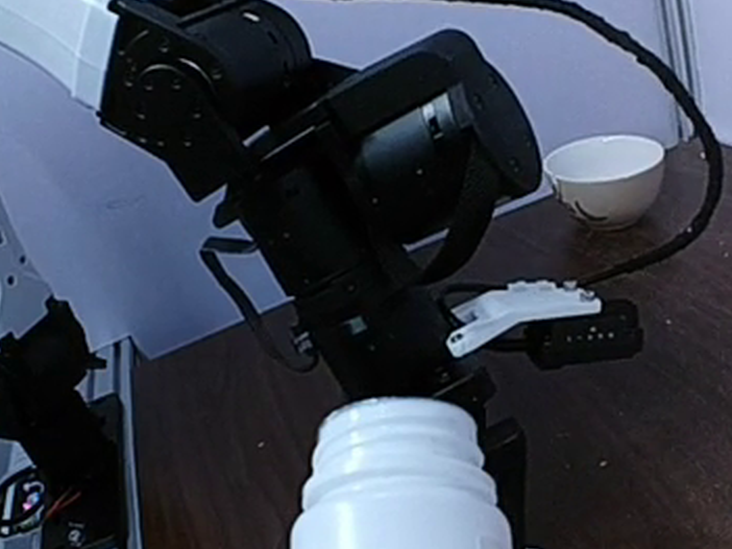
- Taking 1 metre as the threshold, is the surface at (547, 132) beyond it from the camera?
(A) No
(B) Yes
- A
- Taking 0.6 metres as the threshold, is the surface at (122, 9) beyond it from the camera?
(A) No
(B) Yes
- A
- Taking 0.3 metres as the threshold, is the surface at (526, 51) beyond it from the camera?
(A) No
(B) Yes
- B
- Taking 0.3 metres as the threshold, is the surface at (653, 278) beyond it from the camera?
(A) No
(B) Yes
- B
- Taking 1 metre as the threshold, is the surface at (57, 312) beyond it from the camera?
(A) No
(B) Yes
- A
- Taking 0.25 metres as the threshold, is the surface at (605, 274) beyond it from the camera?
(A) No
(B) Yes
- B
